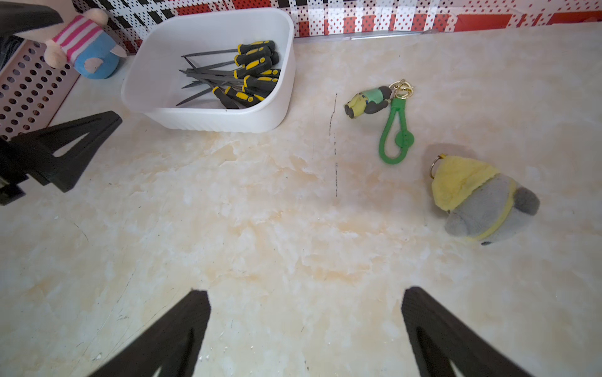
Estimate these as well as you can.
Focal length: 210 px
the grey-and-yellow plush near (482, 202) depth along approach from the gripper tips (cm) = 9.7
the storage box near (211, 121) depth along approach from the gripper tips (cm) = 23.0
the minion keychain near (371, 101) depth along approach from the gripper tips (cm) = 22.4
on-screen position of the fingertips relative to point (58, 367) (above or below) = above
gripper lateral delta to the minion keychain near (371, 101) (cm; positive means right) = 8.5
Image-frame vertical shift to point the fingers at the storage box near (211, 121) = up
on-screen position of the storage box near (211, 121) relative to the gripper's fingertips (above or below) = above
